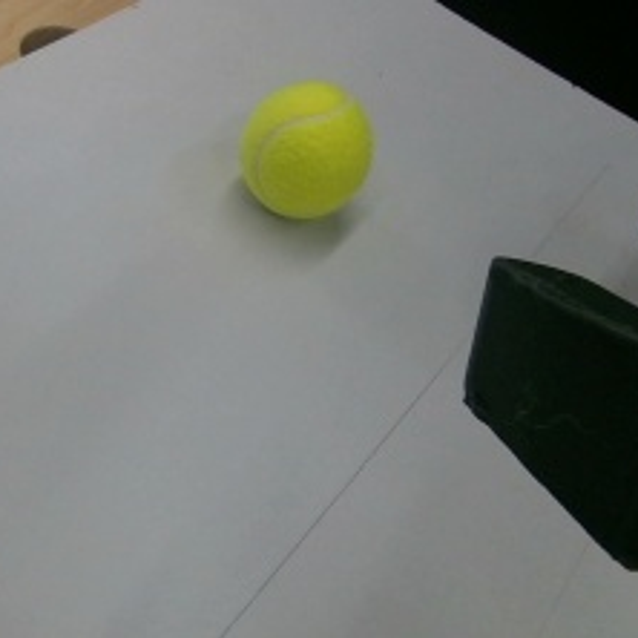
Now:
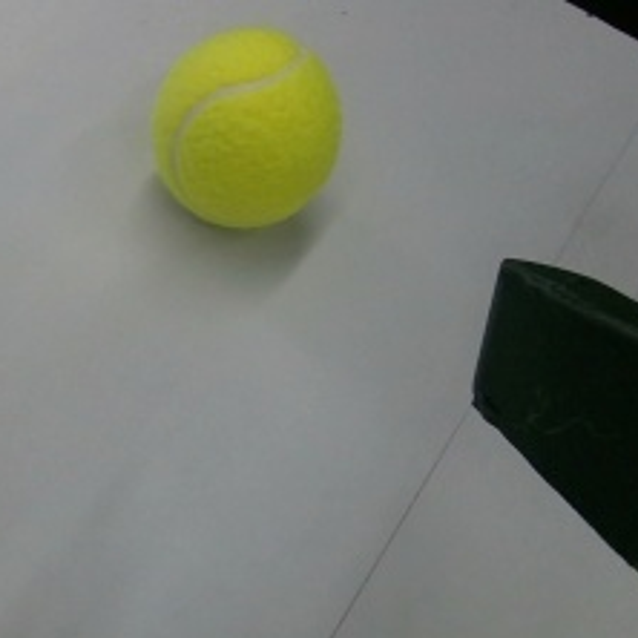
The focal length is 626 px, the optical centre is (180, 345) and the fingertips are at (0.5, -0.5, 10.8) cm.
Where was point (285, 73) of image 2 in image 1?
[337, 111]
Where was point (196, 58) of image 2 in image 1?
[278, 99]
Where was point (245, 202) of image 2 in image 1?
[304, 198]
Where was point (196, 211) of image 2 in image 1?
[268, 203]
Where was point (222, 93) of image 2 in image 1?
[293, 122]
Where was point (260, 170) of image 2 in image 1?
[315, 175]
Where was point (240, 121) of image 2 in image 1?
[305, 141]
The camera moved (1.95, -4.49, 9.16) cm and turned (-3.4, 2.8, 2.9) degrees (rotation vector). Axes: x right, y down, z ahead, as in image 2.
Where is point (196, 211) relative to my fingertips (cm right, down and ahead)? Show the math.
Match in image 1: (268, 203)
Lens distortion: small
Corrected for the turn = (268, 203) rotated by (3.4, -2.8, -2.9) degrees = (230, 161)
Shift in y = 161 - 211 = -50 px
Pixels from centre = 161 - 345 = -184 px
Depth = (focal length * move down - pixels from centre * move ahead) / shift = (626 * (-4.49) - (-184) * 9.16) / (-50) = (-2810.74 - (-1685.44)) / (-50) = -1125.3 / (-50) = 22.5 cm
Right of the camera = (x - centre x) * depth / focal length = (196 - 180) * 22.5 / 626 = 0.6 cm
Down from the camera = (y - centre y) * depth / focal length = (211 - 345) * 22.5 / 626 = -4.8 cm
From the fingertips = (right, down, depth) - fingertips = (0.6, -4.8, 22.5) - (0.5, -0.5, 10.8) = (0.1, -4.3, 11.7) cm
Between the fingers? no
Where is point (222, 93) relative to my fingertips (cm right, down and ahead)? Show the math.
Match in image 1: (293, 122)
Lens distortion: small
Corrected for the turn = (293, 122) rotated by (3.4, -2.8, -2.9) degrees = (251, 76)
Shift in x = 251 - 222 = 29 px
Pixels from centre = 251 - 180 = 71 px
Depth = (focal length * move right - pixels from centre * move ahead) / shift = (626 * 1.95 - 71 * 9.16) / 29 = (1220.7 - 650.36) / 29 = 570.34 / 29 = 19.7 cm
Right of the camera = (x - centre x) * depth / focal length = (222 - 180) * 19.7 / 626 = 1.3 cm
Down from the camera = (y - centre y) * depth / focal length = (93 - 345) * 19.7 / 626 = -7.9 cm
From the fingertips = (right, down, depth) - fingertips = (1.3, -7.9, 19.7) - (0.5, -0.5, 10.8) = (0.8, -7.4, 8.9) cm
Between the fingers? no
